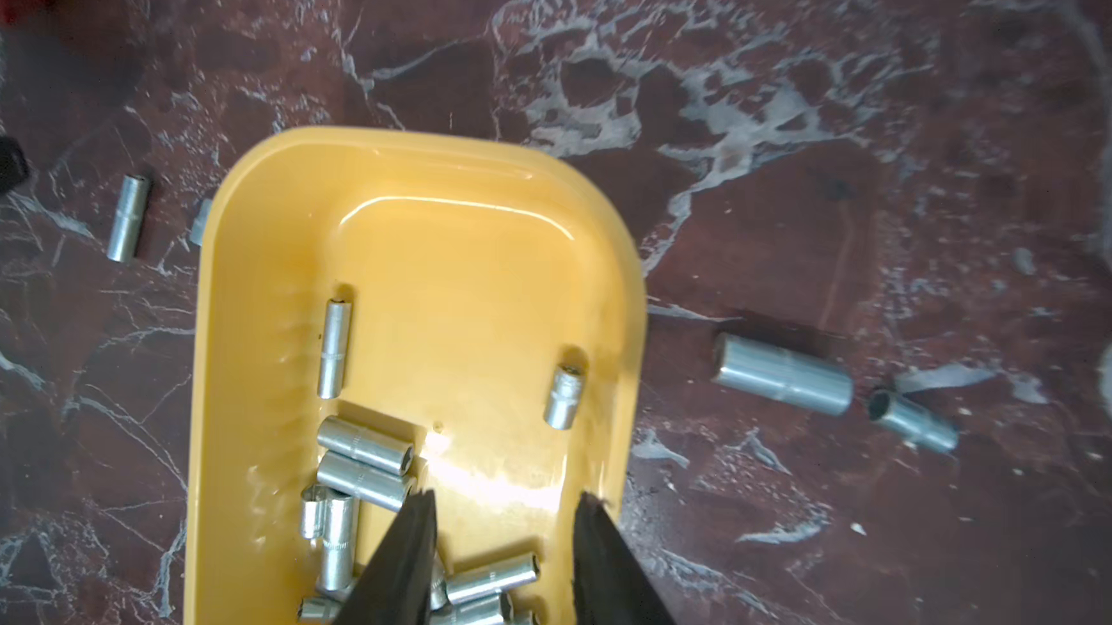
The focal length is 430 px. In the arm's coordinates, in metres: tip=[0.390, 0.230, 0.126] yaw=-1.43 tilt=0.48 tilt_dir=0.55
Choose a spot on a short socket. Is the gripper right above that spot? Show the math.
Short socket: pixel (567, 381)
Going straight down, the gripper lands at: (547, 382)
Offset right in the image ~ 0.009 m
Offset up in the image ~ 0.003 m
Image right, in the arm's axes = (cos(yaw), sin(yaw)) = (cos(-1.43), sin(-1.43)) = (0.140, -0.990)
Image up, in the arm's axes = (-sin(yaw), cos(yaw)) = (0.990, 0.140)
Move = offset right * image right + offset up * image up = 0.009 * (0.140, -0.990) + 0.003 * (0.990, 0.140) = (0.004, -0.008) m
New position = tip + move = (0.390, 0.230) + (0.004, -0.008) = (0.394, 0.222) m
Length of the move = sqrt(0.004**2 + (-0.008)**2) = 0.009 m
Lined up (within 0.02 m)? 0.009 < 0.02, so yes
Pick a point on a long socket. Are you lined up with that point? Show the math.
Long socket: pixel (516, 570)
Going straight down, the gripper lands at: (547, 382)
Offset right in the image ~ -0.013 m
Offset up in the image ~ -0.085 m
Image right, in the arm's axes = (cos(yaw), sin(yaw)) = (cos(-1.43), sin(-1.43)) = (0.140, -0.990)
Image up, in the arm's axes = (-sin(yaw), cos(yaw)) = (0.990, 0.140)
Move = offset right * image right + offset up * image up = -0.013 * (0.140, -0.990) + (-0.085) * (0.990, 0.140) = (-0.086, 0.001) m
New position = tip + move = (0.390, 0.230) + (-0.086, 0.001) = (0.304, 0.231) m
Length of the move = sqrt((-0.086)**2 + 0.001**2) = 0.086 m
Lined up (within 0.02 m)? 0.086 >= 0.02, so no
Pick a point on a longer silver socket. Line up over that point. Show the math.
Longer silver socket: pixel (775, 373)
Going straight down, the gripper lands at: (547, 382)
Offset right in the image ~ 0.090 m
Offset up in the image ~ 0.011 m
Image right, in the arm's axes = (cos(yaw), sin(yaw)) = (cos(-1.43), sin(-1.43)) = (0.140, -0.990)
Image up, in the arm's axes = (-sin(yaw), cos(yaw)) = (0.990, 0.140)
Move = offset right * image right + offset up * image up = 0.090 * (0.140, -0.990) + 0.011 * (0.990, 0.140) = (0.023, -0.088) m
New position = tip + move = (0.390, 0.230) + (0.023, -0.088) = (0.413, 0.142) m
Length of the move = sqrt(0.023**2 + (-0.088)**2) = 0.091 m
Lined up before moving (within 0.02 m)? 0.091 >= 0.02, so no
